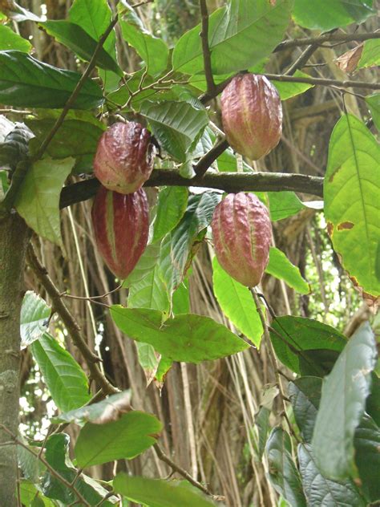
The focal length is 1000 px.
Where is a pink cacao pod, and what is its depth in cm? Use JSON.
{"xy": [242, 237], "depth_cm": 154.9}
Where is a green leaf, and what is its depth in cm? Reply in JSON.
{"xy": [344, 406], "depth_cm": 114.0}
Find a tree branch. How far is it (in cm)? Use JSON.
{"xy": [208, 181], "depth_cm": 159.3}
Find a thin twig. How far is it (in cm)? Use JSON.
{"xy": [70, 322], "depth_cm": 181.8}
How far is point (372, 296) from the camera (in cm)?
161.0
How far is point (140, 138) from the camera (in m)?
1.514
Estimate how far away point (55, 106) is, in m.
1.535
